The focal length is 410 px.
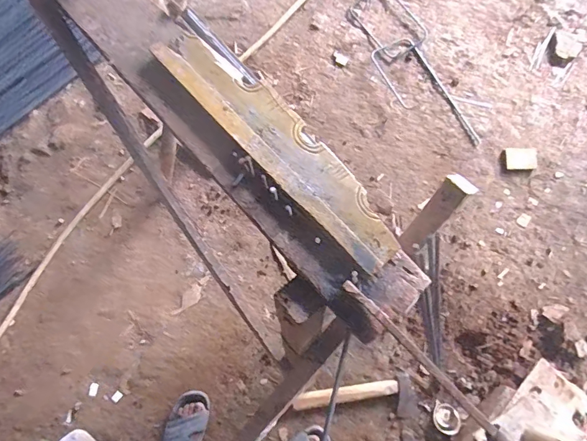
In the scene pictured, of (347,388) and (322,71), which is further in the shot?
(322,71)

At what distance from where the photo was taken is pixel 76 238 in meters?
1.420

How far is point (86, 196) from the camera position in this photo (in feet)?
5.130

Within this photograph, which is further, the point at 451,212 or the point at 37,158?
the point at 37,158

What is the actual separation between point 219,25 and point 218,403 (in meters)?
1.335

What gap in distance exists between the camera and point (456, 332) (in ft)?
4.229

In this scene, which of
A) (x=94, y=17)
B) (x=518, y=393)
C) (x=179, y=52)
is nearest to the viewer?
(x=179, y=52)

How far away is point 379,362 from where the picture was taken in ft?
4.119

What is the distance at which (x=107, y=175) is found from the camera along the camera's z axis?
1545 mm

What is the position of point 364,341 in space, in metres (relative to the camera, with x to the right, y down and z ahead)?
(0.219, 0.372, 1.275)

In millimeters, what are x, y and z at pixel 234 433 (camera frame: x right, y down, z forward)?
(-175, 628, 1223)

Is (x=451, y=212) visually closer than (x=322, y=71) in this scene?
Yes

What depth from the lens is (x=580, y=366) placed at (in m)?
1.232

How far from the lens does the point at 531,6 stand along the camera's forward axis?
4.917 ft

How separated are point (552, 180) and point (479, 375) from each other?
26.47 inches

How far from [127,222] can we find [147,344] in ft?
1.373

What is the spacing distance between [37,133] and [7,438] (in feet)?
3.489

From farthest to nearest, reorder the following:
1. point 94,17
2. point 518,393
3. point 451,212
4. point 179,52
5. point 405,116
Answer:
1. point 405,116
2. point 518,393
3. point 94,17
4. point 179,52
5. point 451,212

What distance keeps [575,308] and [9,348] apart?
6.038ft

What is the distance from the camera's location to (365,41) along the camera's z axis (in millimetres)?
1470

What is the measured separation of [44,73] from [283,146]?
5.350ft

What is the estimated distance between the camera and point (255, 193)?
1.839 ft

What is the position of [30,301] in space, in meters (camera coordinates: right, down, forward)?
(-0.886, 0.271, 1.395)
